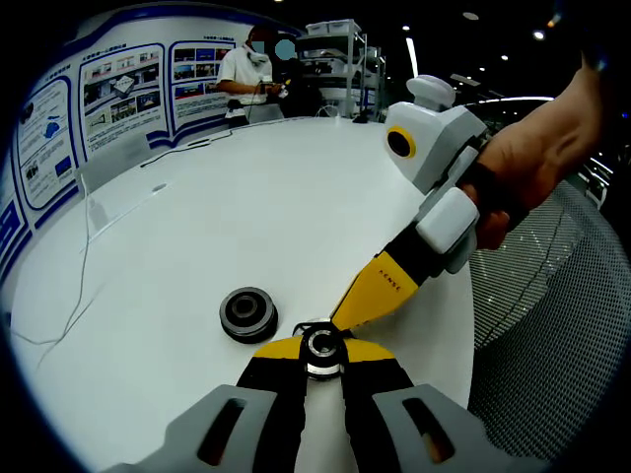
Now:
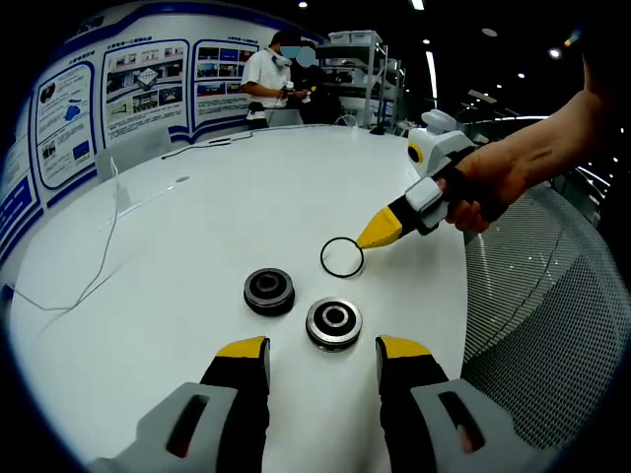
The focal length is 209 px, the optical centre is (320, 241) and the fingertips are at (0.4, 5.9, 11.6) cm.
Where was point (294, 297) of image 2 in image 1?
[277, 319]
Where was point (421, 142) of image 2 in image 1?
[411, 123]
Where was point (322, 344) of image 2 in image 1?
[311, 375]
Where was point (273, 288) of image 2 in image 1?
[251, 313]
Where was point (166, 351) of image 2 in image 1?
[151, 386]
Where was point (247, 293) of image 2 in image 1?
[224, 320]
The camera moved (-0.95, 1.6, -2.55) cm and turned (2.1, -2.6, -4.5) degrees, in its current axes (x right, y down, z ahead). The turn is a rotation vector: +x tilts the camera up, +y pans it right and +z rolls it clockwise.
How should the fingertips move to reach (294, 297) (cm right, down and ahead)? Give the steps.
Match in image 1: (277, 319)
Lens distortion: too large to triangulate
Depth by eye ≈ 17.9 cm
Right of the camera = (x - centre x) * depth / focal length = (294 - 320) * 17.9 / 209 = -2.2 cm
Down from the camera = (y - centre y) * depth / focal length = (297 - 241) * 17.9 / 209 = 4.8 cm
Offset = (right, down, depth) - fingertips = (-2.2, 4.8, 17.9) - (0.4, 5.9, 11.6) = (-2.6, -1.1, 6.3) cm
If I closed now, would that point be between the fingertips? no
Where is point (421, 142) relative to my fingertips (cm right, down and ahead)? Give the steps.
Match in image 1: (411, 123)
Lens distortion: too large to triangulate
Depth by eye ≈ 19.5 cm
Right of the camera ≈ 11.3 cm
Down from the camera ≈ -11.1 cm
Offset = (right, down, depth) - fingertips = (11.3, -11.1, 19.5) - (0.4, 5.9, 11.6) = (10.9, -17.0, 7.9) cm
If I closed now, would that point be between the fingertips? no
